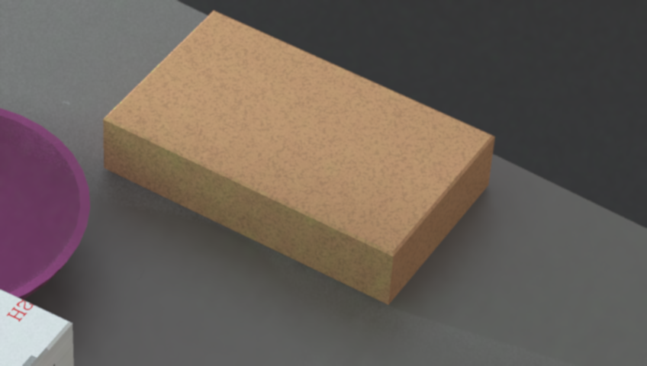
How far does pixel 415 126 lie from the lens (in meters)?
0.83

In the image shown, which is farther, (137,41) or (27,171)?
(137,41)

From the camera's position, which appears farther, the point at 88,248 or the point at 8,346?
the point at 88,248

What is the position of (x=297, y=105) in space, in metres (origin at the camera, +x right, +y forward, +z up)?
(-0.008, 0.831, 0.024)

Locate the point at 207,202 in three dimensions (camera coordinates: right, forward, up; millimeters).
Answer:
(-36, 820, -6)

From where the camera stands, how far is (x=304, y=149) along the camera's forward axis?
817 mm

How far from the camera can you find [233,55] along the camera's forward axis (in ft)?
2.78

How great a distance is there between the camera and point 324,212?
798 millimetres

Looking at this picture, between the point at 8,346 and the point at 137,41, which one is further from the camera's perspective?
the point at 137,41

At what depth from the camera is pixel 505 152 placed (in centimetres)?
221.2

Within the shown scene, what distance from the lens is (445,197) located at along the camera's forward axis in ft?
2.65

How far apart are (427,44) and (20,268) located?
1.52 metres

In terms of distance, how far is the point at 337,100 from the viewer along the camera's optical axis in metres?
0.83

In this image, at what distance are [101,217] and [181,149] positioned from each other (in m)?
0.03

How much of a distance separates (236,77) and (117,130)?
0.143 feet

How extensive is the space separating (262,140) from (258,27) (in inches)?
58.94

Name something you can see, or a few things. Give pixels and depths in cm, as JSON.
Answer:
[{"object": "box", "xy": [299, 155], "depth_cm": 81.5}]

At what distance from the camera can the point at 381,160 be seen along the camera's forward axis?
0.81m
